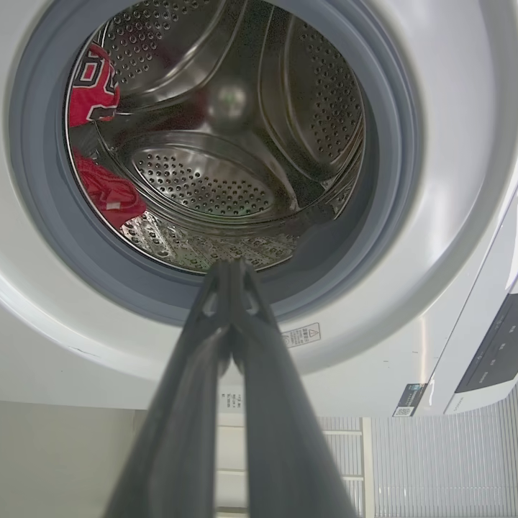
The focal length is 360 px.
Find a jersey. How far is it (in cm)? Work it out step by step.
Position in the image: (90, 86)
Edge pixels: (92, 120), (98, 46)
Size in pixels = √((98 - 92)² + (120 - 46)²) = 74 px
True size ≈ 8.1 cm
Depth = focal length × true size / size in pixels = 360 × 8.1 / 74 = 39.4 cm
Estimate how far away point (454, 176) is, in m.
0.29
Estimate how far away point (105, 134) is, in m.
0.66
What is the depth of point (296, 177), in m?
0.69
